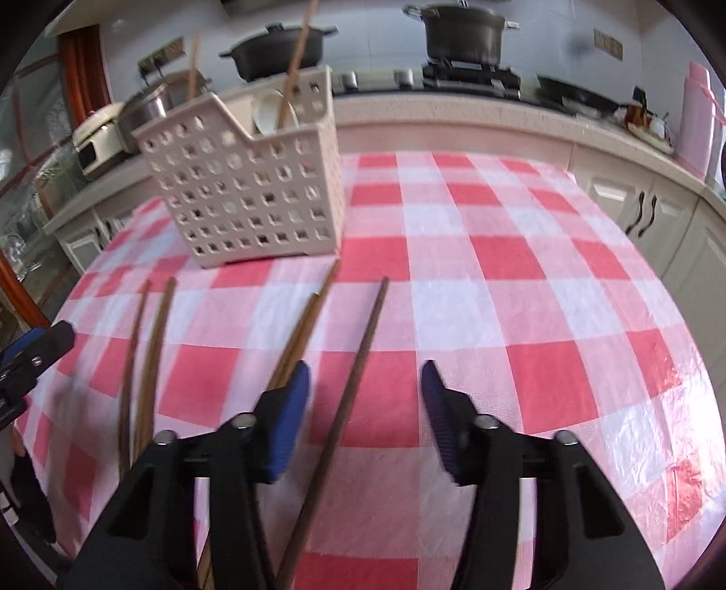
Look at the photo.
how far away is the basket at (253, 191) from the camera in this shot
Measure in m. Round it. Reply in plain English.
From where the picture was taken, the basket at (253, 191) is about 0.18 m away.
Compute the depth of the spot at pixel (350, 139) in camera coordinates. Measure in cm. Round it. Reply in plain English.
Along the camera's viewing axis, the spot at pixel (350, 139) is 39 cm out.
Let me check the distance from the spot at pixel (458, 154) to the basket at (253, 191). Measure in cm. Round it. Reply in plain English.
Measured point to point, the spot at pixel (458, 154) and the basket at (253, 191) are 34 cm apart.
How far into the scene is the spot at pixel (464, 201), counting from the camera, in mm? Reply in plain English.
Seen from the camera, the spot at pixel (464, 201) lies at a depth of 276 mm.
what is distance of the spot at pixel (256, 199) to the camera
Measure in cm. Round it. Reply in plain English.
The spot at pixel (256, 199) is at a depth of 19 cm.
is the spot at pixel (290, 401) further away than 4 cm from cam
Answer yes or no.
yes
